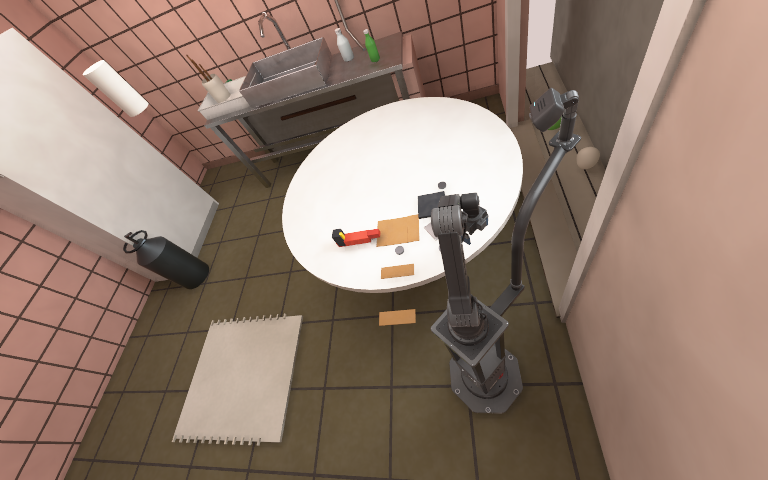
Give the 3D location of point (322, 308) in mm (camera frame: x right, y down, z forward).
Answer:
(-460, 512, 2373)

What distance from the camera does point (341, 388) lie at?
79.13 inches

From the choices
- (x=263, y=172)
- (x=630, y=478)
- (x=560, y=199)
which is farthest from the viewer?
(x=263, y=172)

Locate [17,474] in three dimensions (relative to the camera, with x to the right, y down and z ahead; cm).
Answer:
(-240.6, 154.0, 208.5)

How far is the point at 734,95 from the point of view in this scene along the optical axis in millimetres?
489

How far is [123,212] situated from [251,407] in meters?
1.846

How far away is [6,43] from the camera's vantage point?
79.33 inches

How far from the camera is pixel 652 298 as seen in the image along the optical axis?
822 mm

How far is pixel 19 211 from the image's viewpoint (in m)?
2.220

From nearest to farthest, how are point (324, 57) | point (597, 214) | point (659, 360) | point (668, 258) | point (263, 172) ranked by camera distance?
point (668, 258) < point (659, 360) < point (597, 214) < point (324, 57) < point (263, 172)

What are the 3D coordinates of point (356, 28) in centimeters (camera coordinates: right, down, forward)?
(-22.6, -173.8, 260.9)

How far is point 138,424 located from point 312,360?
1436 millimetres

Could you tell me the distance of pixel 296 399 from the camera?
6.782 feet

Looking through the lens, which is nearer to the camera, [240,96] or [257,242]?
[240,96]

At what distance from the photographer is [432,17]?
2526mm

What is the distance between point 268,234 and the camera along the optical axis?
2.995 m

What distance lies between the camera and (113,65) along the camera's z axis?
2.929 m

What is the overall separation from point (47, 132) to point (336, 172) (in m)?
2.007

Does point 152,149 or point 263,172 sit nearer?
point 152,149

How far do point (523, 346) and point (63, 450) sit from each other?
331.0 cm

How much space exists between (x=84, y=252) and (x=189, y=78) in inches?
70.67

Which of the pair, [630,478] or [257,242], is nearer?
[630,478]

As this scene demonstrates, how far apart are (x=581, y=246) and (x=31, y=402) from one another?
3530 millimetres
